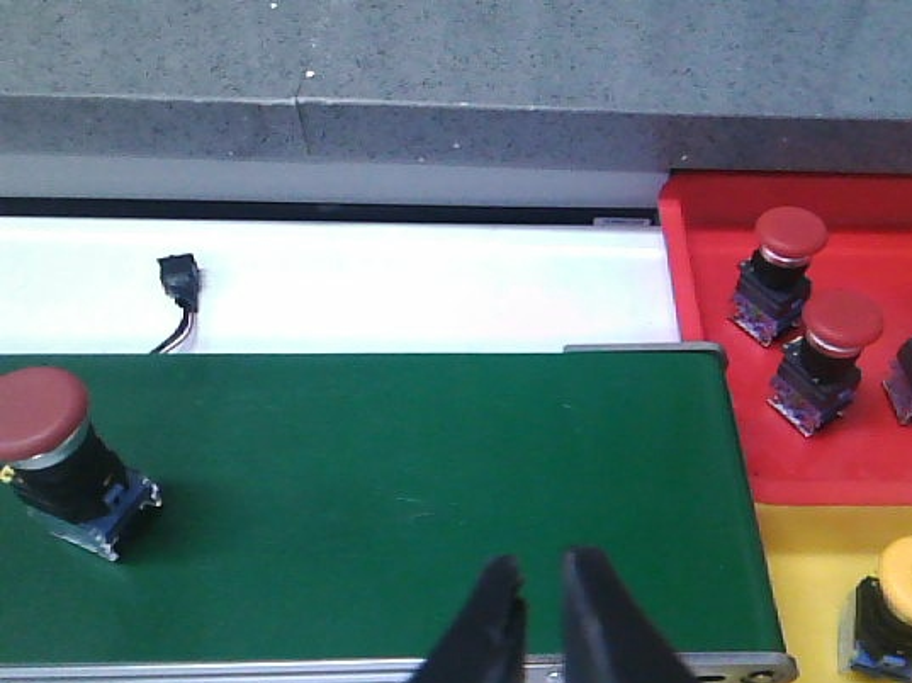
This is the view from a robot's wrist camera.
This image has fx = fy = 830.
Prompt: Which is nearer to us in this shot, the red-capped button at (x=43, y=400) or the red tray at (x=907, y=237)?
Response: the red-capped button

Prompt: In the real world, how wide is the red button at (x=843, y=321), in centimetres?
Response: 3.5 centimetres

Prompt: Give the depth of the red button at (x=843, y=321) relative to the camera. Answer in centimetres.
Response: 40.2 centimetres

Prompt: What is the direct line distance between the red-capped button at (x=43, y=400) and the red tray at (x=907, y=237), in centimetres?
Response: 50.1 centimetres

